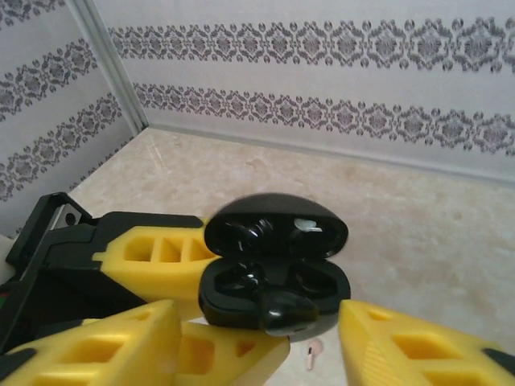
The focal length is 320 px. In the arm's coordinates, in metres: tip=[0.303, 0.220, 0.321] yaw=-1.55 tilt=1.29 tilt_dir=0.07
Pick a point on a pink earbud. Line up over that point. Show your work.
Pink earbud: pixel (314, 354)
Going straight down, the gripper lands at: (259, 315)
Error right in the picture ≈ 0.014 m
Error up in the picture ≈ 0.105 m (measured parallel to the ground, though from here the point appears below the landing spot)
Picture right, in the arm's axes = (cos(yaw), sin(yaw)) = (cos(-1.55), sin(-1.55)) = (0.021, -1.000)
Picture up, in the arm's axes = (-sin(yaw), cos(yaw)) = (1.000, 0.021)
Move = error right * picture right + error up * picture up = 0.014 * (0.021, -1.000) + 0.105 * (1.000, 0.021) = (0.105, -0.012) m
Goal = tip + move = (0.303, 0.220) + (0.105, -0.012) = (0.408, 0.208) m
Distance to move = sqrt(0.105^2 + (-0.012)^2) = 0.106 m
Lined up to begin with (within 0.02 m)? 0.106 >= 0.02, so no
